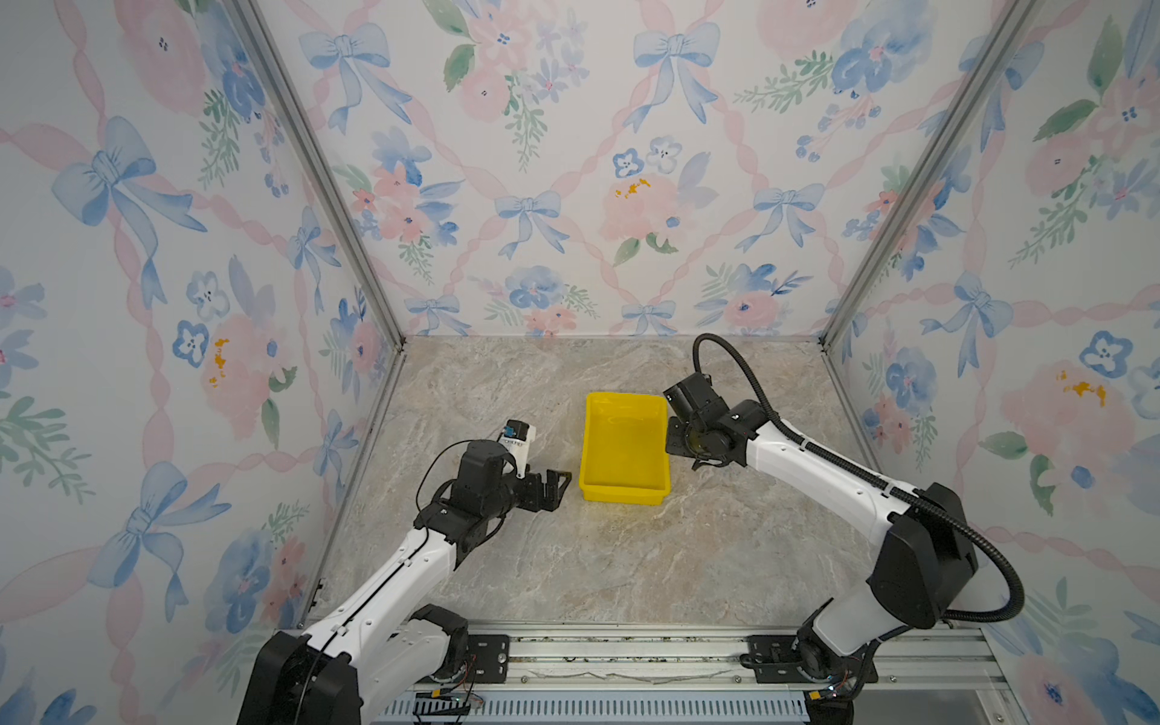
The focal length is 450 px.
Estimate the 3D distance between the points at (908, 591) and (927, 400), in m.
0.61
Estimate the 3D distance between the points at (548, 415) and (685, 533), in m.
0.40
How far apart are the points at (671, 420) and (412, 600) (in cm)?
47.3
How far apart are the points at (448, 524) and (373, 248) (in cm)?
73.8
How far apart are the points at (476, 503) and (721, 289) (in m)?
0.81
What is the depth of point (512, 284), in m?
1.13
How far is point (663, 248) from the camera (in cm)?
105.1
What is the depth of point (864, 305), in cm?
111.2
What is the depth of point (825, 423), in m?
1.06
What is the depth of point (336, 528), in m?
0.95
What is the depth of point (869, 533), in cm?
47.7
